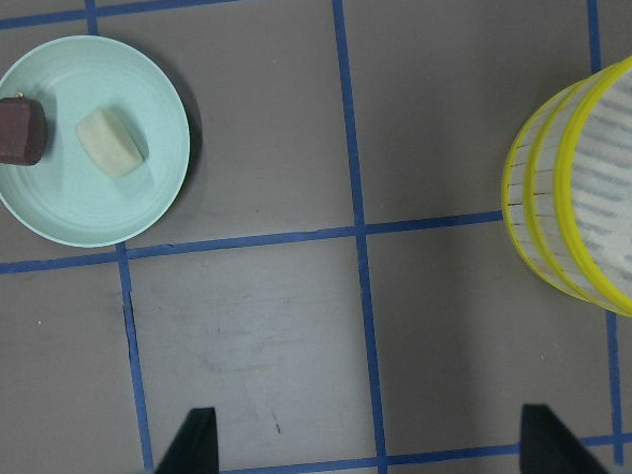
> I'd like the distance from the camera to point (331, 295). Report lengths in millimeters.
That's 497 mm.
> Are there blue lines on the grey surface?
Yes, blue lines form a grid across the grey surface.
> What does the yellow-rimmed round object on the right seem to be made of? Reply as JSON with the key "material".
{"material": "plastic"}
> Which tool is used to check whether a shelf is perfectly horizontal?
A spirit level
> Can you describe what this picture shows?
A pale plate holding a dark brown piece and a cream-coloured piece sits on a grey surface with a grid of blue lines, with a yellow-rimmed, white round object on the right and dark gripper tips at the bottom edge.
